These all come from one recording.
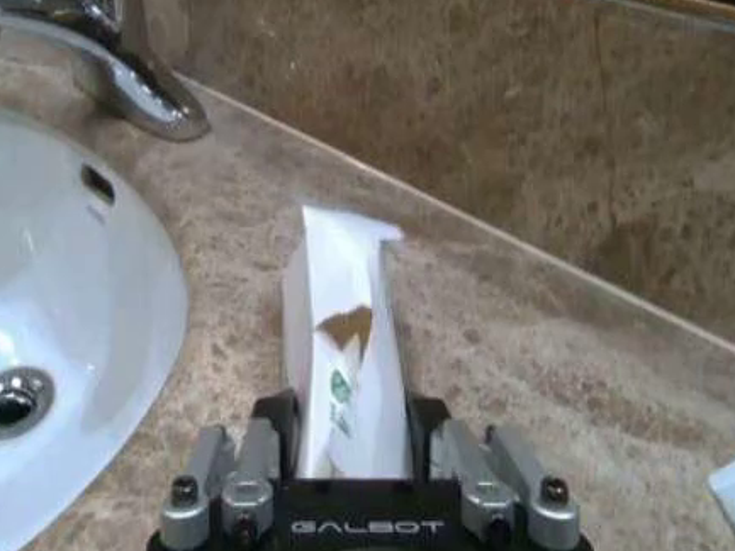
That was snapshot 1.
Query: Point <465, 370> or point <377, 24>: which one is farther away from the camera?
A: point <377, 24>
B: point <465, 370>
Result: A
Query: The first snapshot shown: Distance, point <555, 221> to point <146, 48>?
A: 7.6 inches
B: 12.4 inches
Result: B
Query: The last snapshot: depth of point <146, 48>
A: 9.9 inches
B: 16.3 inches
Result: B
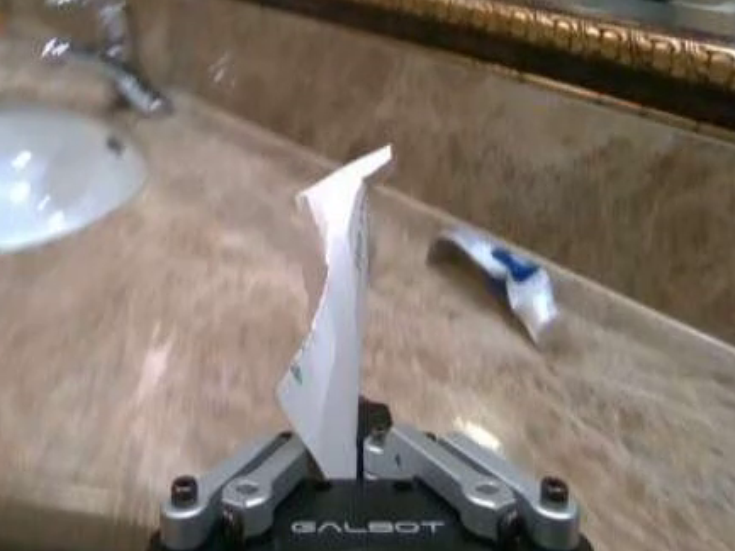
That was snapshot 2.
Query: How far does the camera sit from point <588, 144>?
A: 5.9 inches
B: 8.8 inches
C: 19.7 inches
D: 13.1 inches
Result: C
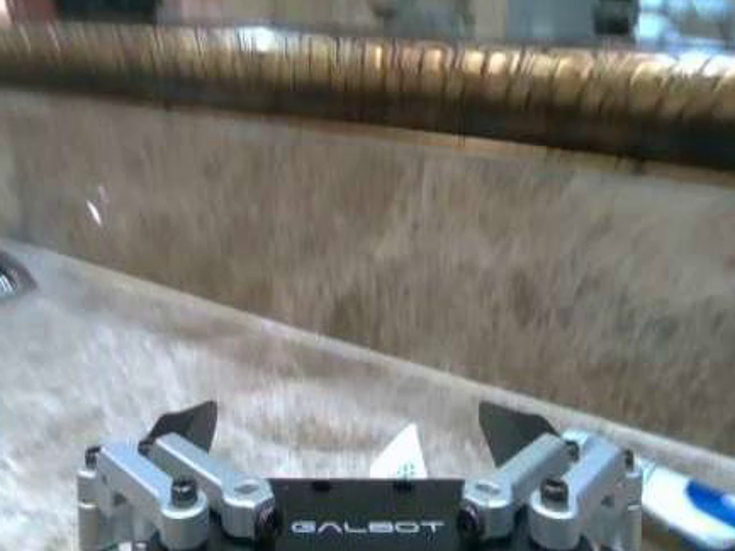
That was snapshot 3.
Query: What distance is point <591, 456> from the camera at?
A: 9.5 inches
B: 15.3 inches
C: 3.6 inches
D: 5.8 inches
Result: D
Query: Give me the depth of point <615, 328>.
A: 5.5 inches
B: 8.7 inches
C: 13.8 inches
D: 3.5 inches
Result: C
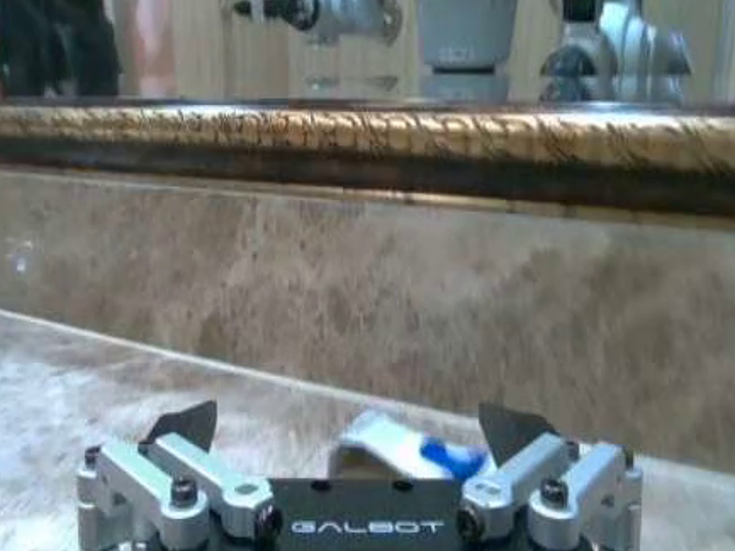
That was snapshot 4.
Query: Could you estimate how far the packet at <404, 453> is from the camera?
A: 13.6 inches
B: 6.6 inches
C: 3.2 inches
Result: A
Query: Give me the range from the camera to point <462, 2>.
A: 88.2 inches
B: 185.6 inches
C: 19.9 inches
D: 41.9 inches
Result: D
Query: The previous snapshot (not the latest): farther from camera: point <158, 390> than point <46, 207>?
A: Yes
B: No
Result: B
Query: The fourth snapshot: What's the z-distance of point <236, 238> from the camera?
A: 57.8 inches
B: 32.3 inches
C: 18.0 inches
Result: C
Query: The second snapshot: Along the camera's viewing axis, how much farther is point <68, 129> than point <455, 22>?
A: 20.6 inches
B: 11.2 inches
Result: B
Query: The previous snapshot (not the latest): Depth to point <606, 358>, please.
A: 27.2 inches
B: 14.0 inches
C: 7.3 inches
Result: B
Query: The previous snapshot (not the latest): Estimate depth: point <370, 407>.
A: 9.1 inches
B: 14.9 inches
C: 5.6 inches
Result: B
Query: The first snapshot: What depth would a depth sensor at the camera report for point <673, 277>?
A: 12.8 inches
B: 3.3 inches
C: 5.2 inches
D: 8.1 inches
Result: A
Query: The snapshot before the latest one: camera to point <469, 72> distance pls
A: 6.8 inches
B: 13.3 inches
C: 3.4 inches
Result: B
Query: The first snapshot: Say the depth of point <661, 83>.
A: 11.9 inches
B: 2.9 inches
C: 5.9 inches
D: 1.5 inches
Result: A
